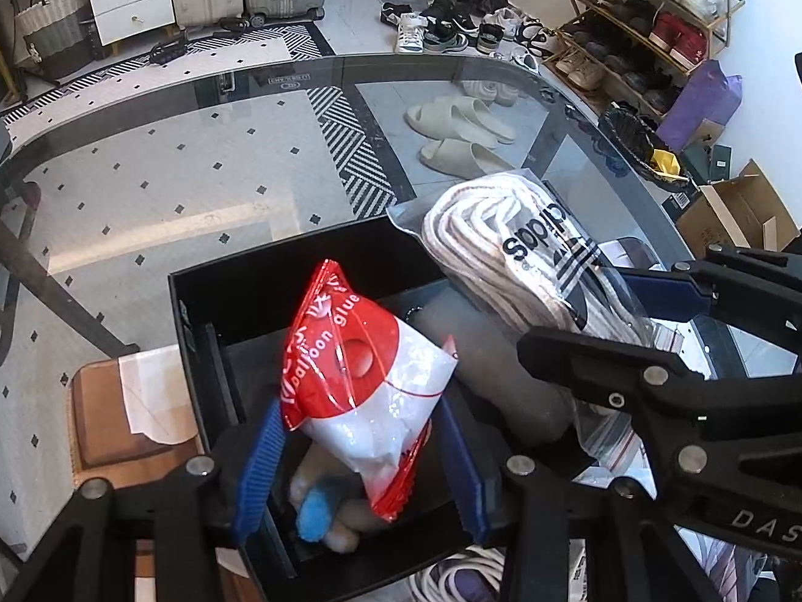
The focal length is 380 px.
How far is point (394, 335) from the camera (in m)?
0.113
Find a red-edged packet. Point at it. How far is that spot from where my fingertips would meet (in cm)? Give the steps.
Where the fingertips would meet: pixel (361, 394), depth ~ 13.1 cm
Red-edged packet: pixel (363, 382), depth ~ 10.6 cm
Forward = object depth - fingertip depth = 10.6 - 13.1 = -2.5 cm
Right of the fingertips ~ 0.0 cm
Down from the fingertips ~ -1.0 cm
Straight-line distance = sqrt(forward**2 + right**2 + down**2) = sqrt((-2.5)**2 + 0.0**2 + (-1.0)**2) = 2.7 cm
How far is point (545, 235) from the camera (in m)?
0.116
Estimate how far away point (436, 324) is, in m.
0.163
